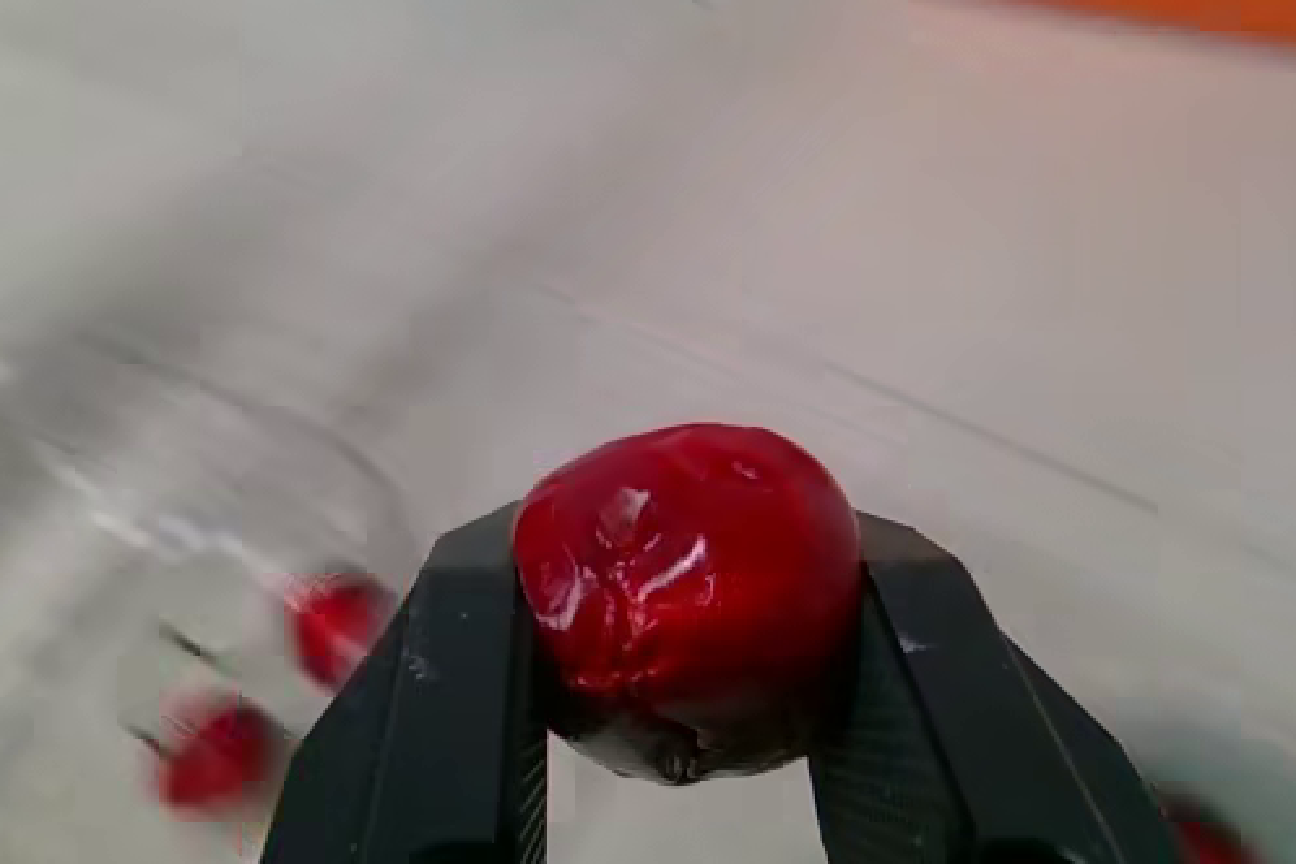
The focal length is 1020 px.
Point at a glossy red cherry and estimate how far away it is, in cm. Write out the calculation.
Pixel: (219, 753)
Edges: (156, 782), (273, 724)
Size in the image = sqrt((273 - 156)^2 + (782 - 724)^2) = 131 px
Actual size: about 3.4 cm
Distance from the camera = focal length * actual size / size in the image = 1020 * 3.4 / 131 = 26.5 cm
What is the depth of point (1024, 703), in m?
0.064
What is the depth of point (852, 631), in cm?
7.4
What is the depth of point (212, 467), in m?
0.320
